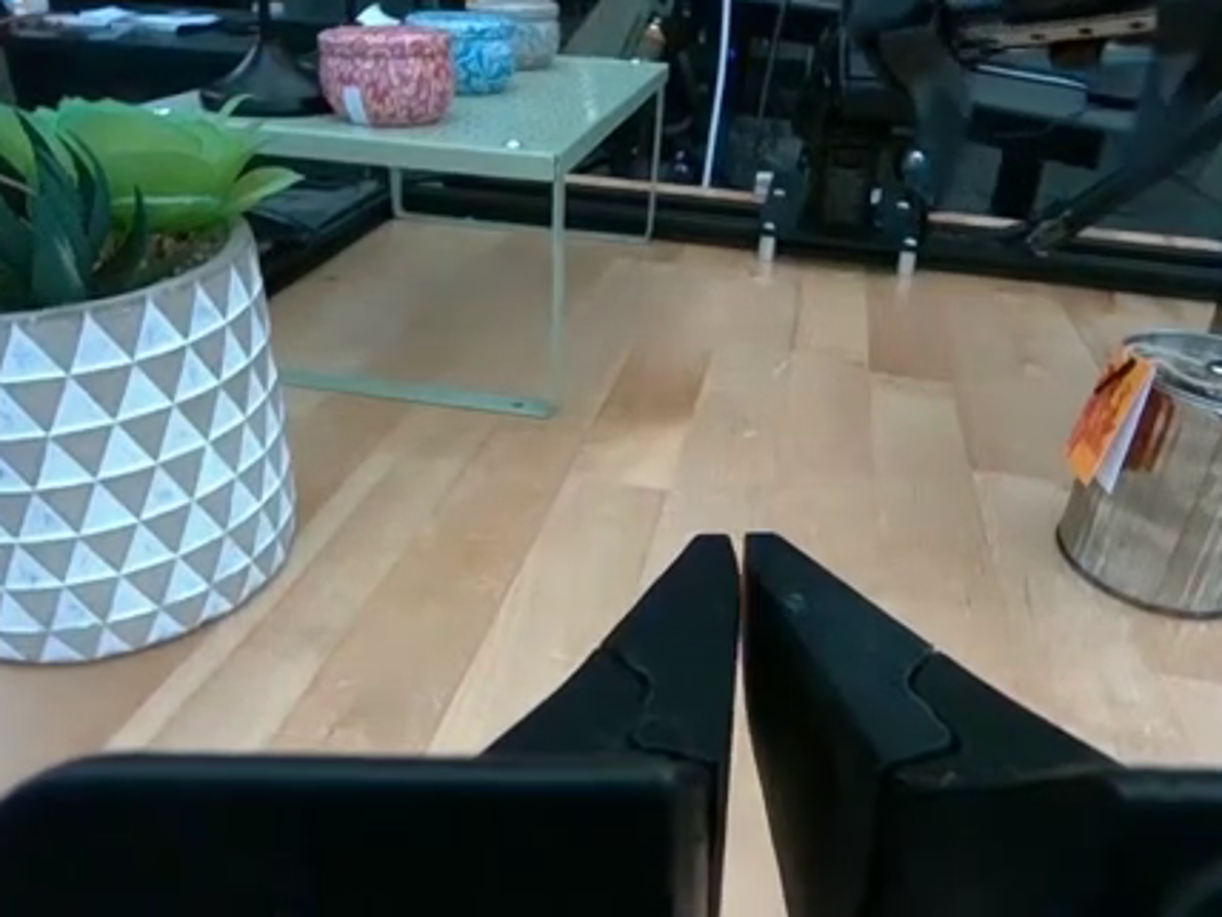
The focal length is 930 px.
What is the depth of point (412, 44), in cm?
41.5
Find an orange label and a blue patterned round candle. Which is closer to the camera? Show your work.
Orange label: at (1109, 415), depth ≈ 35.0 cm
Blue patterned round candle: at (481, 32), depth ≈ 51.2 cm
Compare the depths: 35.0 < 51.2
Closer to the camera: orange label
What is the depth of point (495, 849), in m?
0.035
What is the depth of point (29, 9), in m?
2.151
